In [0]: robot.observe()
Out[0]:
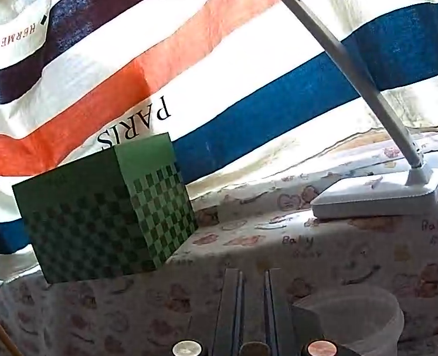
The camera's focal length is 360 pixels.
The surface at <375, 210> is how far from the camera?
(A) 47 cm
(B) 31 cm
(B)
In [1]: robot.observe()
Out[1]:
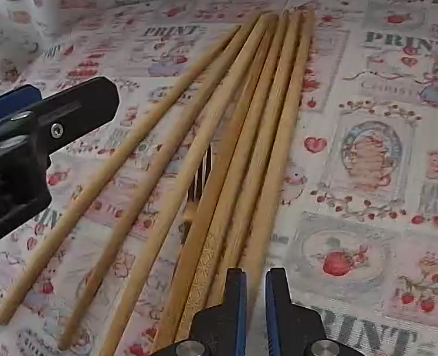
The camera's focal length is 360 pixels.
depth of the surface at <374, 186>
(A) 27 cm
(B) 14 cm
(B)
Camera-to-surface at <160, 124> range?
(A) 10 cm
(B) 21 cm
(B)
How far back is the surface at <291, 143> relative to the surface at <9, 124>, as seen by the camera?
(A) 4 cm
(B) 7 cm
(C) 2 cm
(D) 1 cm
(B)
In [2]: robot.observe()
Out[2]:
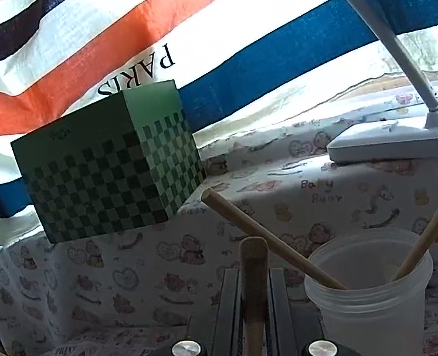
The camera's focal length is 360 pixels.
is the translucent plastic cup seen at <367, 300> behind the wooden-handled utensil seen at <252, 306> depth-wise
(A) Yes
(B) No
(A)
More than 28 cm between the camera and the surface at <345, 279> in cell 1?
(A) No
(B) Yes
(A)
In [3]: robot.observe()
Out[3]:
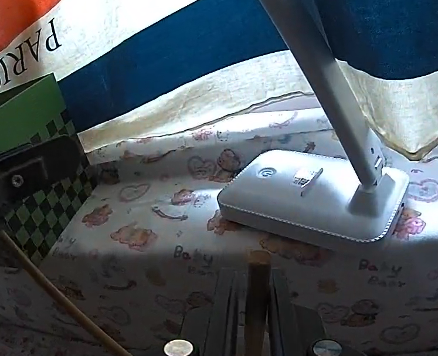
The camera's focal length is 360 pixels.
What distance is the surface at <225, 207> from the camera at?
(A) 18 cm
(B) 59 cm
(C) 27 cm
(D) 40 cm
(C)
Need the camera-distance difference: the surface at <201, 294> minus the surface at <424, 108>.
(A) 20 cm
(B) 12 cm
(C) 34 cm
(B)
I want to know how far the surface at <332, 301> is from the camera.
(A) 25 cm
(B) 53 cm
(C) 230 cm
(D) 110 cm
(A)
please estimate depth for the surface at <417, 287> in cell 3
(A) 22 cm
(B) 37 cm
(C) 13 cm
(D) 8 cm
(A)
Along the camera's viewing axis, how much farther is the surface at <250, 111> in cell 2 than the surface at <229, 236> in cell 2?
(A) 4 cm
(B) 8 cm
(B)
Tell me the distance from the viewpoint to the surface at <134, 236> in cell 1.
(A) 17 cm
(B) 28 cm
(A)
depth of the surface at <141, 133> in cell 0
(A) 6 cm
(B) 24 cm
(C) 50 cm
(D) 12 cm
(C)
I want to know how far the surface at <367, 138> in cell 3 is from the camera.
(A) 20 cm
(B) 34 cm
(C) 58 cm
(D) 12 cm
(A)
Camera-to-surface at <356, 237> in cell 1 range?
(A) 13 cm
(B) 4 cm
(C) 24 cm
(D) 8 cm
(A)
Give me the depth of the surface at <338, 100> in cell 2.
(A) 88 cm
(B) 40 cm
(B)
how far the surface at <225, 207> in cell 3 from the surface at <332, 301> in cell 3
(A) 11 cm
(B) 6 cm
(A)
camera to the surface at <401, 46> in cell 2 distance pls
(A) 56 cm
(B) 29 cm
(B)
